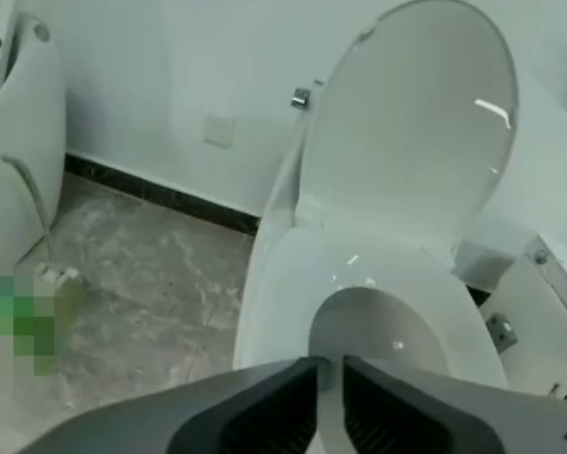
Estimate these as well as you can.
Need the farther of pixel 517,356 and pixel 434,307 from the camera.
A) pixel 517,356
B) pixel 434,307
A)
Depth-wise, pixel 293,309 or pixel 469,168: which comes first?
A) pixel 293,309
B) pixel 469,168
A)
how far is pixel 469,168 from pixel 432,275 in real life
A) 19.8 cm
B) 33.7 cm
A)
Can you tell if pixel 261,19 is more than 22 cm away from the camera?
A) Yes
B) No
A)
Can you measure pixel 293,309 to pixel 261,19?
A) 623.4 cm
B) 297.3 cm
C) 67.6 cm
D) 141.8 cm
C)
Depth to pixel 341,97, please.
A) 127.3 cm
B) 66.2 cm
C) 34.4 cm
D) 17.9 cm
C)
Does pixel 432,275 lie beyond 20 cm of the camera?
A) Yes
B) No
A)
